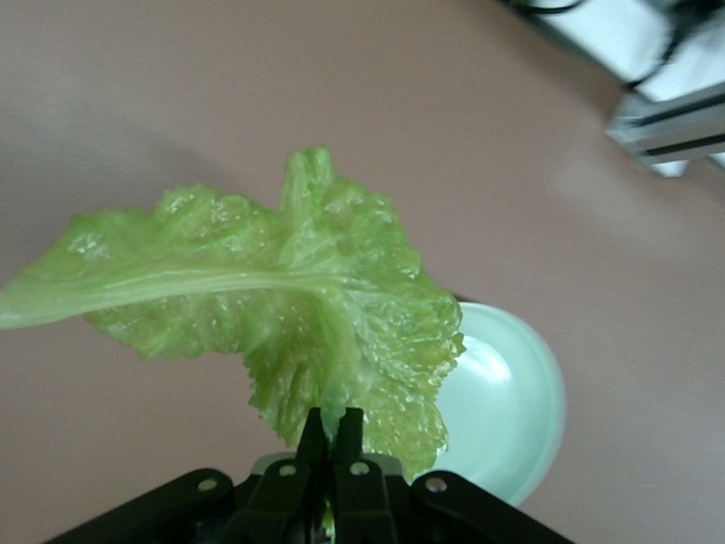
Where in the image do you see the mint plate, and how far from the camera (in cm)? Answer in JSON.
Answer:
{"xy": [509, 404], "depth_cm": 40.3}

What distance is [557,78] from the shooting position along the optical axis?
1.311ft

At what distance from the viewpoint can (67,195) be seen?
0.327 meters

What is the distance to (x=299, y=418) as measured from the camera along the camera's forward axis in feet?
0.502

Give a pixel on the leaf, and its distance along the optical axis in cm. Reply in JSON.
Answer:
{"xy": [265, 302], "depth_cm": 15.0}

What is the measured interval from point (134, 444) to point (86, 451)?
0.034 meters

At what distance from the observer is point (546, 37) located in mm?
394

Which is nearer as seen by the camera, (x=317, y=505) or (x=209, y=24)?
(x=317, y=505)

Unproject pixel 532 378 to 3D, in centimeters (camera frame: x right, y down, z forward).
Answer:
(14.9, 9.3, 40.1)

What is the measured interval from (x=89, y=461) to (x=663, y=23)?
0.589 m

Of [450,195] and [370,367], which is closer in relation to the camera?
[370,367]

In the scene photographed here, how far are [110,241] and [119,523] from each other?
0.259ft

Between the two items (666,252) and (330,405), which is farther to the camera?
(666,252)

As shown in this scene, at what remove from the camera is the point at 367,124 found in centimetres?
36.9

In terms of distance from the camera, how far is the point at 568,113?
40.5 cm

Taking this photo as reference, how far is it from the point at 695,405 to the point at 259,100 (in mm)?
504

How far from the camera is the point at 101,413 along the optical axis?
1.122 feet

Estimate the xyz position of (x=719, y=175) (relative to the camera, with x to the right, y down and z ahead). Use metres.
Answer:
(0.346, -0.094, 0.443)

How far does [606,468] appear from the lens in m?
0.441
